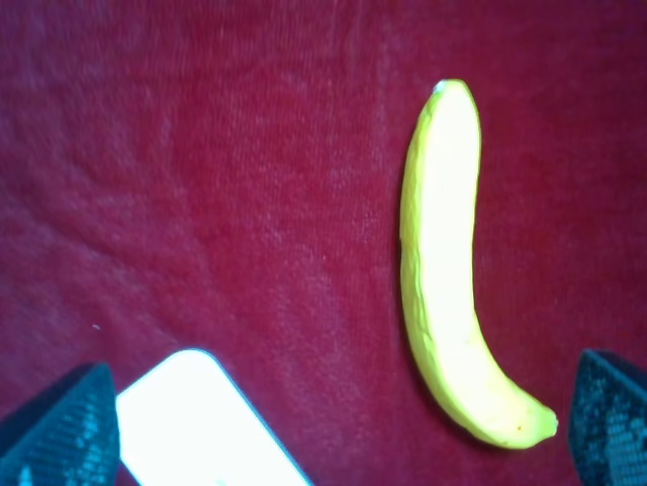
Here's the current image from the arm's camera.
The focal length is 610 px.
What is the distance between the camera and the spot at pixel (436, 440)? Somewhere near 327 mm.
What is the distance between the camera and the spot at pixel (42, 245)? Somewhere near 303 mm.
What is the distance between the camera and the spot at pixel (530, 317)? Somewhere near 331 mm.
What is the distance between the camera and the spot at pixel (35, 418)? Somewhere near 99 mm.
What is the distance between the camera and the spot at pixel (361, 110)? Somewhere near 319 mm.
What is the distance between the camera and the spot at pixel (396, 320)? Somewhere near 324 mm.
